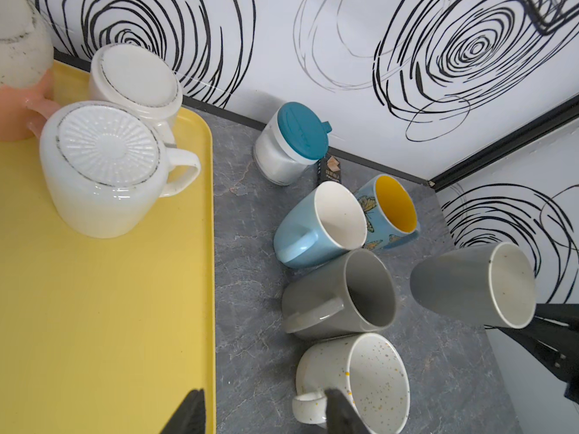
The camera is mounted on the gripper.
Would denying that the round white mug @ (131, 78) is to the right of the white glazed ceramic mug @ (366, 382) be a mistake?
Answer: no
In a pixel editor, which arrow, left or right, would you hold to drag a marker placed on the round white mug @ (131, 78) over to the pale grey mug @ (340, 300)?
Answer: right
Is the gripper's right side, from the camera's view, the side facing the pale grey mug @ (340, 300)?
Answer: yes
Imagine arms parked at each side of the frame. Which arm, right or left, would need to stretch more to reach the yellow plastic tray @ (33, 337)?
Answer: right
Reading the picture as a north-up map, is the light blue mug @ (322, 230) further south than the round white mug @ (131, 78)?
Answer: yes
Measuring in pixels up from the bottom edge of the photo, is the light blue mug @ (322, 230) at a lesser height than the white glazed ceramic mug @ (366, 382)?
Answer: no
